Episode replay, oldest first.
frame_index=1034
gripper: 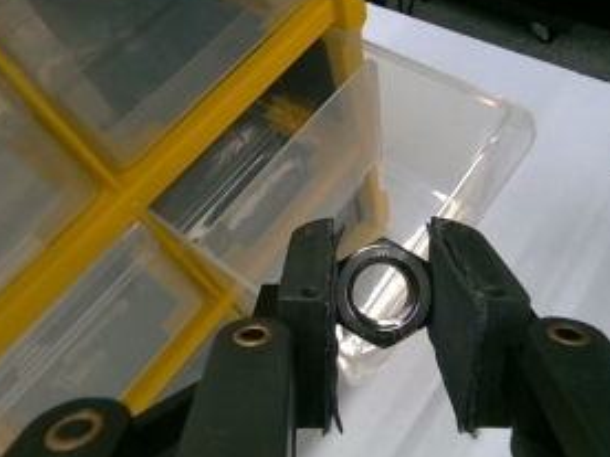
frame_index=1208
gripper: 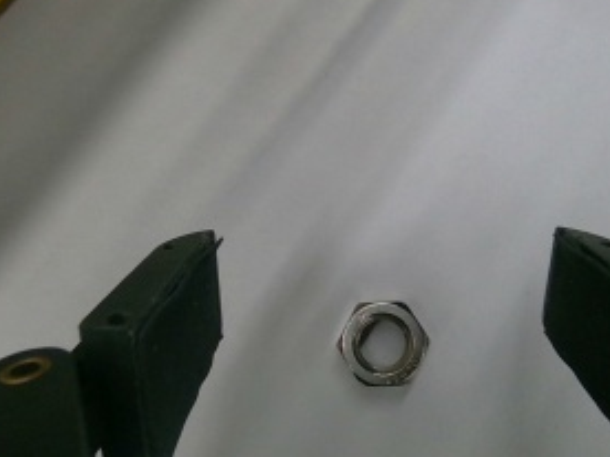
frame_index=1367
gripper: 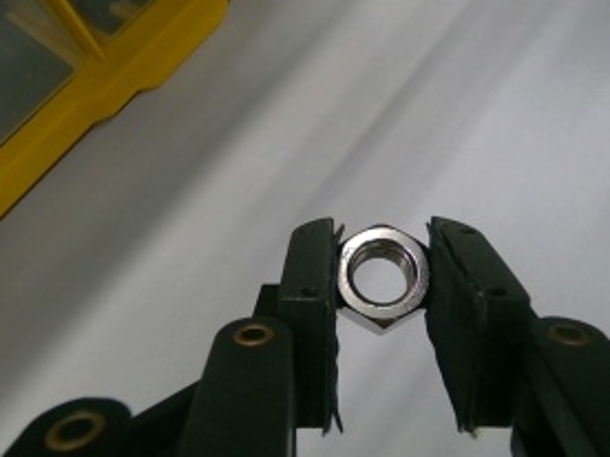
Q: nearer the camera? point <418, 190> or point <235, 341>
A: Point <235, 341>
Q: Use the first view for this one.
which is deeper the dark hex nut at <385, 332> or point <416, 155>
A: Point <416, 155>
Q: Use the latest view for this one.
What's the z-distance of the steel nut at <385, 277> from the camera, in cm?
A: Approx. 18.7 cm
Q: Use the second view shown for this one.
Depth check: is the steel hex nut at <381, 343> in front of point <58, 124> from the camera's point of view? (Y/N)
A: Y
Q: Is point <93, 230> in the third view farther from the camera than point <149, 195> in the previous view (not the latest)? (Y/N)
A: Y
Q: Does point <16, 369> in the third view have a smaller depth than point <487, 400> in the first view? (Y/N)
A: N
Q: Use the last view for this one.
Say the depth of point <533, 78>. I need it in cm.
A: Approx. 21.6 cm
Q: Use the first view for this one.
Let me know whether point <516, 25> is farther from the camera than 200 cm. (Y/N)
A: N
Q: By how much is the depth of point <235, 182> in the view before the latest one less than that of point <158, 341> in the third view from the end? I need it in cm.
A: 9.0 cm
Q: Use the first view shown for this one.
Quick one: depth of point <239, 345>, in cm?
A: Approx. 6.9 cm
